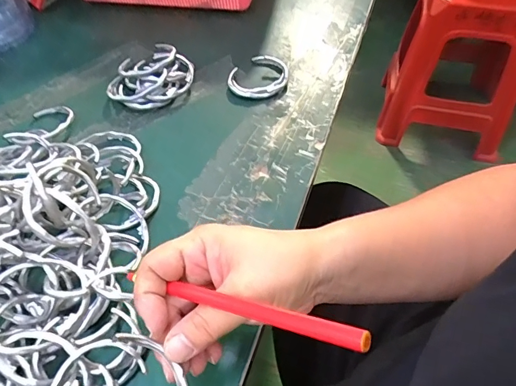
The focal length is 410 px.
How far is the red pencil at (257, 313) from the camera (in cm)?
21.7
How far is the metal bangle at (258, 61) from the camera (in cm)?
46.1
